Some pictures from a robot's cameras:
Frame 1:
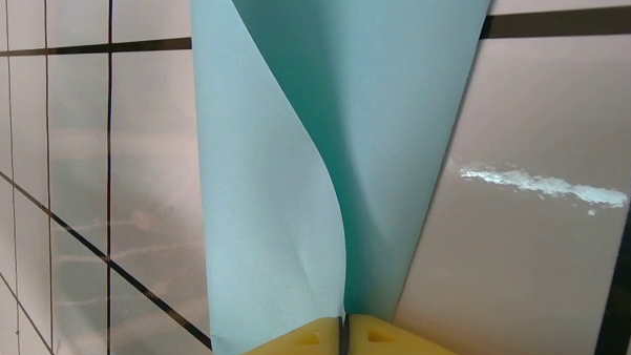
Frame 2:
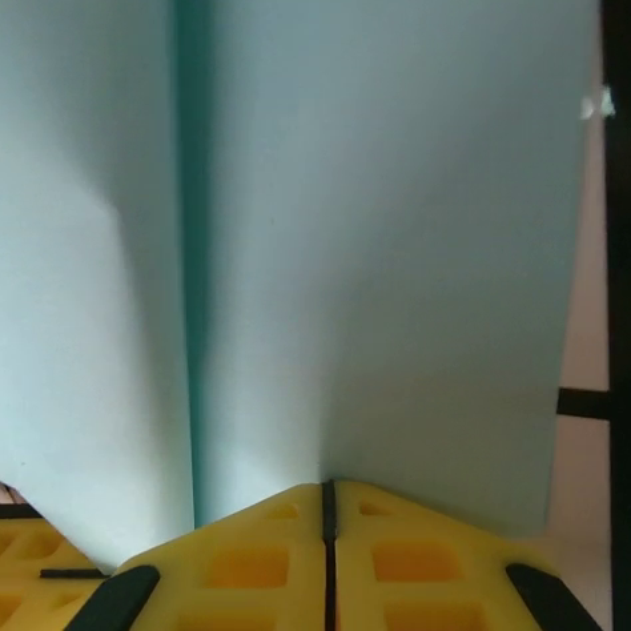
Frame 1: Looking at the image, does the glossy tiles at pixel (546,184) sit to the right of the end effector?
Yes.
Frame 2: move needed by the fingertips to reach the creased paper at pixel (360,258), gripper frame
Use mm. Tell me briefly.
About 3 millimetres to the right, 48 millimetres up and 2 millimetres back.
